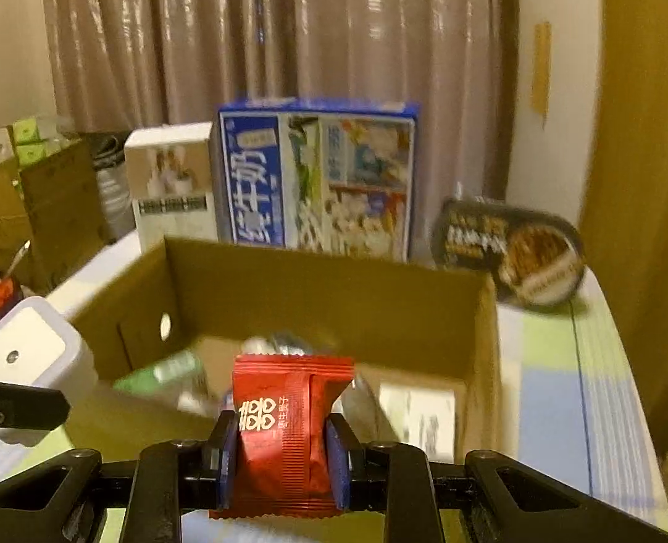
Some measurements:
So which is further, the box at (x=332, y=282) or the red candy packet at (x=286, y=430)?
box
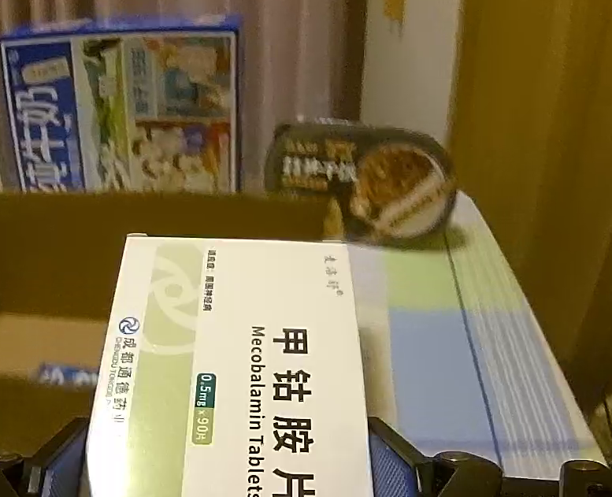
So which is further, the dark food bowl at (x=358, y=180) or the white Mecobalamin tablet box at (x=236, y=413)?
dark food bowl
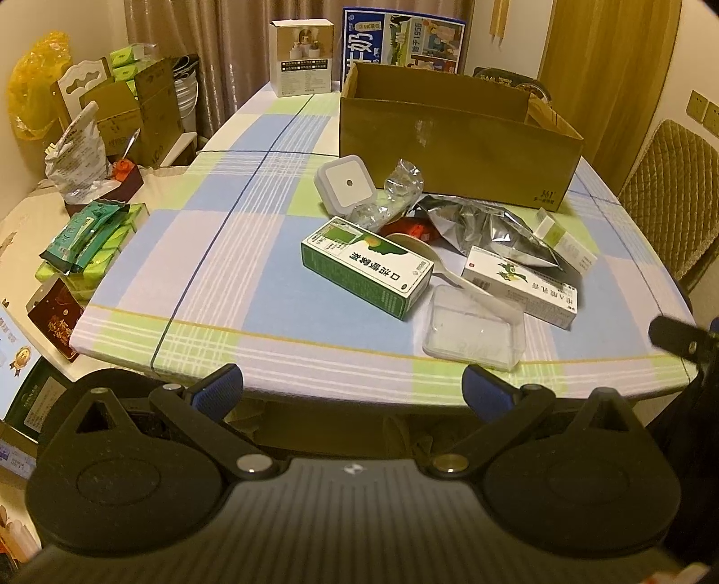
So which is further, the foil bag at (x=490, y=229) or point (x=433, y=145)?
point (x=433, y=145)
